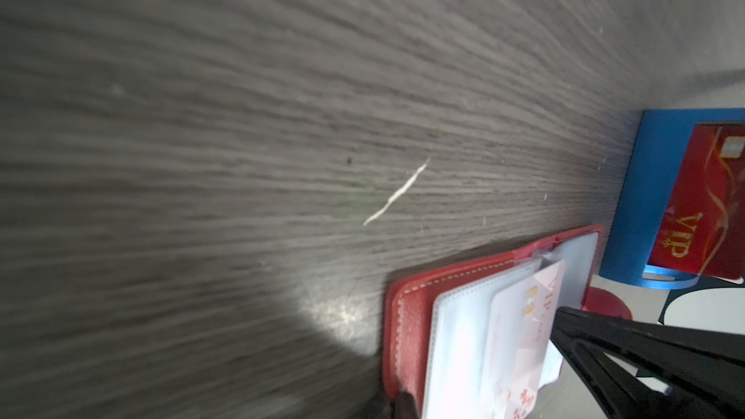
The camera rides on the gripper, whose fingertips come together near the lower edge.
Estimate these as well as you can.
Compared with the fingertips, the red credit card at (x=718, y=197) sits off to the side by 20.0 cm to the right.
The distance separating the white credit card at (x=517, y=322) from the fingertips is 7.0 cm.
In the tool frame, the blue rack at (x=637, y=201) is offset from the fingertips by 16.2 cm to the right, 3.1 cm up and 11.4 cm forward.
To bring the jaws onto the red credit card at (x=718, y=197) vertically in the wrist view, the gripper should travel 3.7 cm up.
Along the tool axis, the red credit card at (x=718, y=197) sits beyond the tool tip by 10.3 cm.
